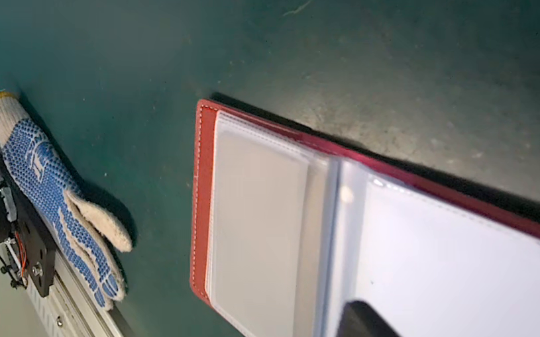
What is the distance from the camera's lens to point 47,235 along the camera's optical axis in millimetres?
398

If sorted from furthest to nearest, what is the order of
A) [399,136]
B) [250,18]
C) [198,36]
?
[198,36] > [250,18] > [399,136]

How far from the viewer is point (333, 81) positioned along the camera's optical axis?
0.177 m

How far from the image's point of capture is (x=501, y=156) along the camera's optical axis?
15.3cm

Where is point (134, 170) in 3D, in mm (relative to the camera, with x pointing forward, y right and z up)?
(277, -86, -2)

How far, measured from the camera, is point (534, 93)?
14.4 centimetres

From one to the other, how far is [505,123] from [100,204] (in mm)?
255

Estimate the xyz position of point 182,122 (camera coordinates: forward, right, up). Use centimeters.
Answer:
(23.7, -4.7, 2.3)

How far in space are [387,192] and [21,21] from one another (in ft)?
1.087

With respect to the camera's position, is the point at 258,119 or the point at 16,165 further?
the point at 16,165

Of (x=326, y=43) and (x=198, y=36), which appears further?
(x=198, y=36)

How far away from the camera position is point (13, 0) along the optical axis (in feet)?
1.142

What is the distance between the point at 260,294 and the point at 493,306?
0.088 m

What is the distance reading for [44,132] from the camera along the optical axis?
0.358 meters

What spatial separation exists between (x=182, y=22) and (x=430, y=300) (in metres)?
0.147

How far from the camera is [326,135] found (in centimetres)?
18.6

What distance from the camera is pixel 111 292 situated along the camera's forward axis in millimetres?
318

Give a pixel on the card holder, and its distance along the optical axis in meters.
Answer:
(431, 261), 0.167 meters
